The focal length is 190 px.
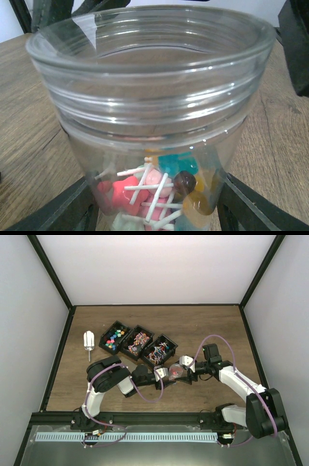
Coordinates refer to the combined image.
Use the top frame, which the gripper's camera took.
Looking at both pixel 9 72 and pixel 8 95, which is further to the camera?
pixel 9 72

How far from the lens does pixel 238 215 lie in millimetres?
77

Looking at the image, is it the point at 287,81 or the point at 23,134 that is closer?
the point at 23,134

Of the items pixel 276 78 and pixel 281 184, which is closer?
pixel 281 184

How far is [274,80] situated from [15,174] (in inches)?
13.07

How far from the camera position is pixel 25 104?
0.256m

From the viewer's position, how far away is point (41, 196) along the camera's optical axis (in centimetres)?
14.7

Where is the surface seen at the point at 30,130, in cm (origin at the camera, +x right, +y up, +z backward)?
(-14.3, -1.5, -21.1)

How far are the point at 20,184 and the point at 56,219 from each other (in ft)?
0.413

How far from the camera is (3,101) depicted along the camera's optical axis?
0.266 metres

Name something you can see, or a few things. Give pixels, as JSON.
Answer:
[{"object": "small clear jar", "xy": [150, 96]}]

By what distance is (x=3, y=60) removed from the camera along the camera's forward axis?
405 millimetres

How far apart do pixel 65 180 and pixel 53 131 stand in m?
0.074

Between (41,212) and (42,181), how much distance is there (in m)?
0.115

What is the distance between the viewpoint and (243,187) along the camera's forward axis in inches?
3.05

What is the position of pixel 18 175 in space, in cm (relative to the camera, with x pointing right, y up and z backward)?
(-12.0, -5.1, -16.3)

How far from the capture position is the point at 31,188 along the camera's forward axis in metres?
0.153

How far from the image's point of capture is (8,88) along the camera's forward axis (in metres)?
0.298
